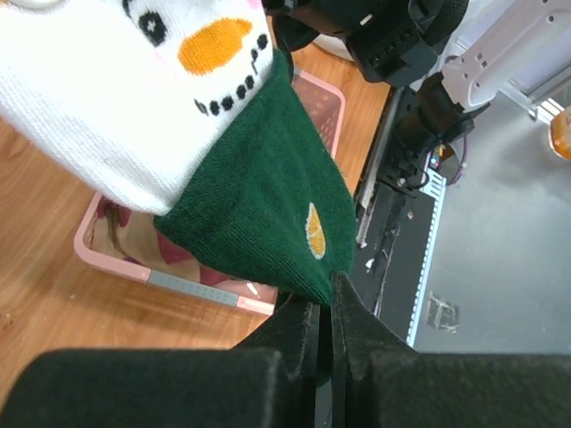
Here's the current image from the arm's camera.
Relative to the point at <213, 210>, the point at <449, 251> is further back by 0.50 metres.
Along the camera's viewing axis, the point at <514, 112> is 0.80 metres out.
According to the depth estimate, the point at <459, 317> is 0.57 metres from the camera.
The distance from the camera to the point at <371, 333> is 0.09 metres.
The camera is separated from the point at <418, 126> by 0.60 metres.
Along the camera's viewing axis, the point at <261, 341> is 0.08 metres out.
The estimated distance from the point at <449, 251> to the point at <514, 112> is 0.39 metres.
